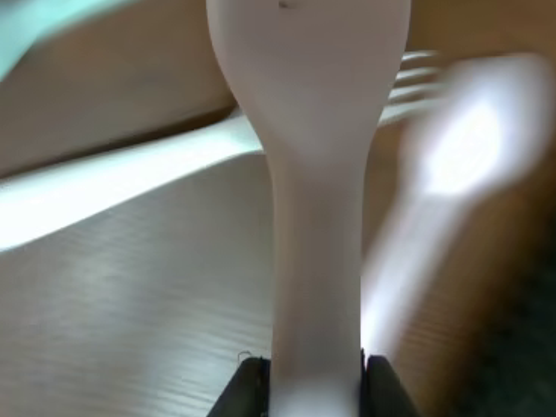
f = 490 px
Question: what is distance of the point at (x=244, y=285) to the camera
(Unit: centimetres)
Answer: 19.6 cm

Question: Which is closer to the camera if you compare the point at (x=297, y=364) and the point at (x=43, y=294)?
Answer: the point at (x=297, y=364)

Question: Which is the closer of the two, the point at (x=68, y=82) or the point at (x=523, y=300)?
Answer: the point at (x=68, y=82)

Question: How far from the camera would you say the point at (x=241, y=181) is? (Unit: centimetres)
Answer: 18.2 cm

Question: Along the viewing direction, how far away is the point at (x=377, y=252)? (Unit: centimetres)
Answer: 19.7 cm

